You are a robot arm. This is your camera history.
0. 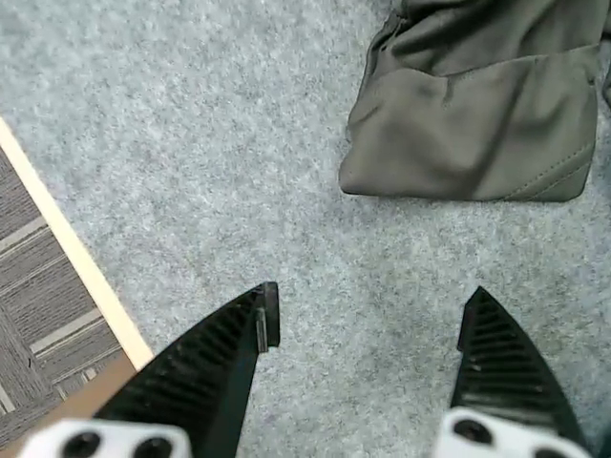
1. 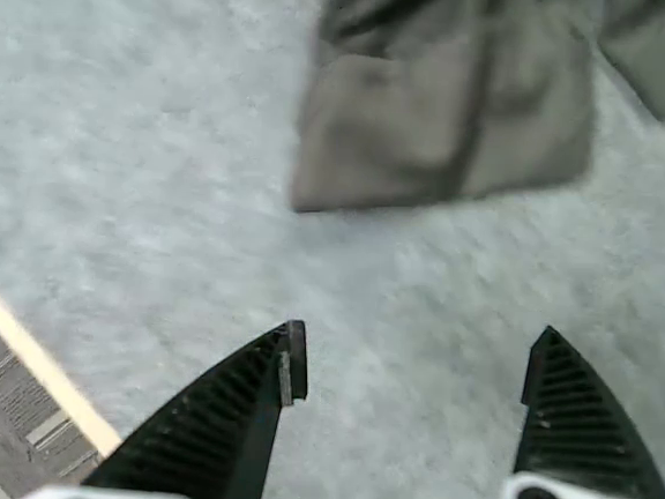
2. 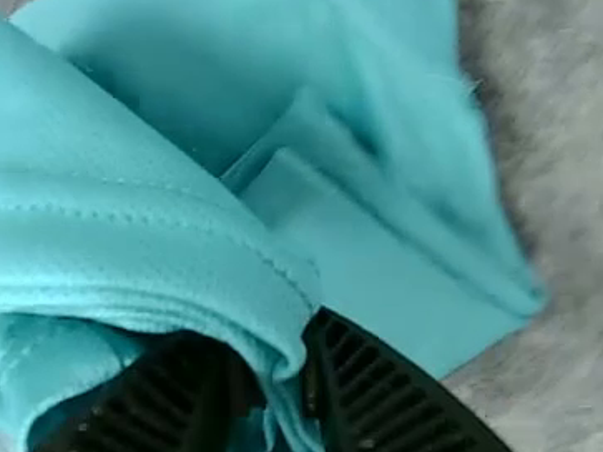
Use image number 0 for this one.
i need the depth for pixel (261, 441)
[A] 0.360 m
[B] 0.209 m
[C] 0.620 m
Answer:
B
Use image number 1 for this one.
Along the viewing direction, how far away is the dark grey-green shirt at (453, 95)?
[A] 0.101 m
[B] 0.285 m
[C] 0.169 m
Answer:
C
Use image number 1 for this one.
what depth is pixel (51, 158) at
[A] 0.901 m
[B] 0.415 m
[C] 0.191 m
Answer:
C
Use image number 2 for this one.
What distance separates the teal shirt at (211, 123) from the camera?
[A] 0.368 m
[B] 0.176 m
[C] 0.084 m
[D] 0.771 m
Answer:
B
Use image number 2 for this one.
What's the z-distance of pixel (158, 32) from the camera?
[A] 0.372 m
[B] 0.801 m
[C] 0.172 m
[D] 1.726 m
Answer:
C
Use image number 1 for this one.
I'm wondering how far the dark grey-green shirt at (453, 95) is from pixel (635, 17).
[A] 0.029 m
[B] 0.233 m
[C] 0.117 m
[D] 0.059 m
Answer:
D
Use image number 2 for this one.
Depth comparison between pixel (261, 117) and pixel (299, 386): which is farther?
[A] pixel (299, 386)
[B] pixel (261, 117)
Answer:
B
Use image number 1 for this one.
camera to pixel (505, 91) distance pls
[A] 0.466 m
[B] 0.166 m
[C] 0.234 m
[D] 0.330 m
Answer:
B
